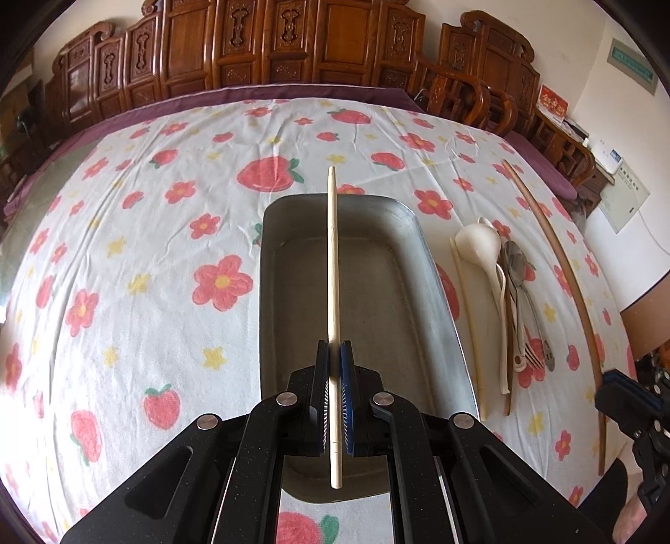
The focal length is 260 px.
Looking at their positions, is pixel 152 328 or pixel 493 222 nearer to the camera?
pixel 152 328

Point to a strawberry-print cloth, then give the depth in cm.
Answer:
[167,251], 21.6 cm

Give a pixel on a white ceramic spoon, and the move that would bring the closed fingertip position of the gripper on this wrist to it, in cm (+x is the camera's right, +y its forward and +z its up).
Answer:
[477, 242], offset (14.8, 10.4, 7.8)

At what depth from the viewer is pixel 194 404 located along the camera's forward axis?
0.153m

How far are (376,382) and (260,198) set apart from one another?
0.783 feet

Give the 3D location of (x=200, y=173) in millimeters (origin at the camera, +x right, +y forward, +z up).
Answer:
(-175, 281, 145)

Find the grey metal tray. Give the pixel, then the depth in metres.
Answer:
(435, 293), 0.171 metres

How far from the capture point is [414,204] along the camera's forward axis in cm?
29.0

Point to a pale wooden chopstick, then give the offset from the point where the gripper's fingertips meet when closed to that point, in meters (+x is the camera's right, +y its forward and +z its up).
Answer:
(333,259), offset (-0.001, 0.008, 0.048)

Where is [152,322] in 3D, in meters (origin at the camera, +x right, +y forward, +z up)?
(-0.155, 0.178, -0.032)

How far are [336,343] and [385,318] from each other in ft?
0.328

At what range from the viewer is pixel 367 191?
0.292 m

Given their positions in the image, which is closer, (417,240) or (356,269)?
(417,240)

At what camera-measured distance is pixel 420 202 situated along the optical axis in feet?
0.965

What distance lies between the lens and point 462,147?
1.389 feet

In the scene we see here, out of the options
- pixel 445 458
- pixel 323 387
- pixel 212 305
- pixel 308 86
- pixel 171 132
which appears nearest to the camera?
pixel 445 458

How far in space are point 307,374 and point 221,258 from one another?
0.540ft

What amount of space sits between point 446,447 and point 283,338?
0.477ft

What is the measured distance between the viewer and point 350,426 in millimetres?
70

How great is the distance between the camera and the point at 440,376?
6.53 inches

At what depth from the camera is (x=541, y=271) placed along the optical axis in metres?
0.269
